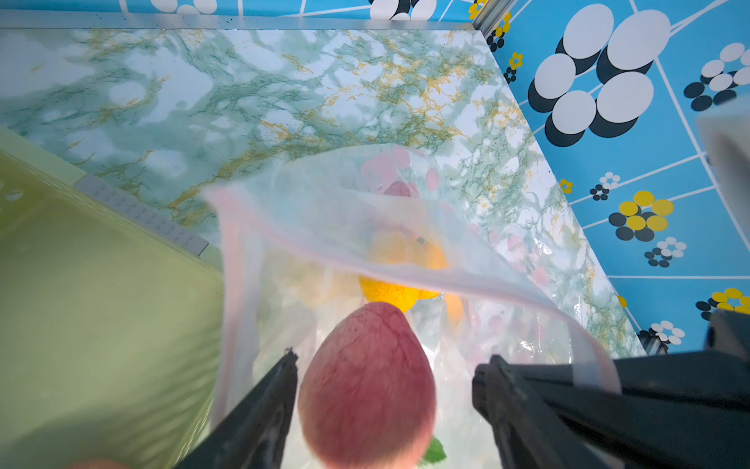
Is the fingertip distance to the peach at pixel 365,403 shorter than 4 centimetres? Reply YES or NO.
YES.
